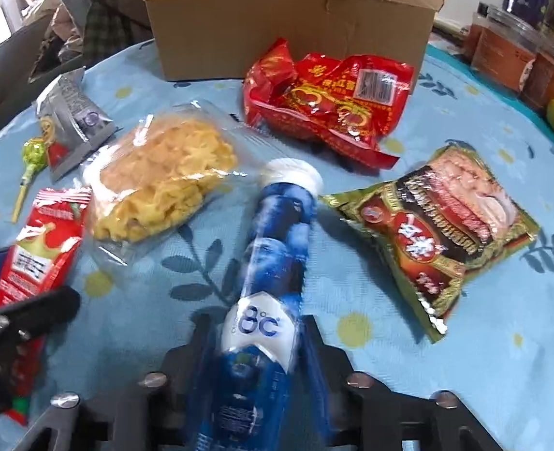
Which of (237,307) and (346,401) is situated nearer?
(346,401)

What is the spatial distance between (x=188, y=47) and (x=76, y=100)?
102 mm

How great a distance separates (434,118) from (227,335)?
0.231m

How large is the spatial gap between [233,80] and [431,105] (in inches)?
7.05

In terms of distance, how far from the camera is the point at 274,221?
0.401ft

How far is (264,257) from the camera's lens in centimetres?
11.3

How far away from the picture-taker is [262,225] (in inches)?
4.84

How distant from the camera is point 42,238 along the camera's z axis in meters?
0.120

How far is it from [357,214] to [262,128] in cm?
9.7

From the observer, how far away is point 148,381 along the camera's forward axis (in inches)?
2.75

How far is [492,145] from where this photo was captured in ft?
0.660

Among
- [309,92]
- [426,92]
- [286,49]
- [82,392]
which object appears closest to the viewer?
[82,392]

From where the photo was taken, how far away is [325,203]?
151mm

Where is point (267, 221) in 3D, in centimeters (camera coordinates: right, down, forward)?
(-0.4, -0.2, 12.3)

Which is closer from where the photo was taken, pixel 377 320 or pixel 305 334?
pixel 305 334

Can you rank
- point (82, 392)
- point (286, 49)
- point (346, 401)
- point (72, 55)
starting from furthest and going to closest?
point (72, 55), point (286, 49), point (82, 392), point (346, 401)

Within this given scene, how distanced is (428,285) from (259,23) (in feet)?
0.690

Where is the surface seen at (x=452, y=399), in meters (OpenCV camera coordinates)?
(0.051, 0.048, 0.063)

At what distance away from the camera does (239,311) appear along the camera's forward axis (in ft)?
0.333

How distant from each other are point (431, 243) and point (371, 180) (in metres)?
0.064

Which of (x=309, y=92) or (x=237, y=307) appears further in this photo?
(x=309, y=92)

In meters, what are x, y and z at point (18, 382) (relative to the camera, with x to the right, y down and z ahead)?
(-0.126, 0.075, 0.088)

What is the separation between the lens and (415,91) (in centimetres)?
24.1
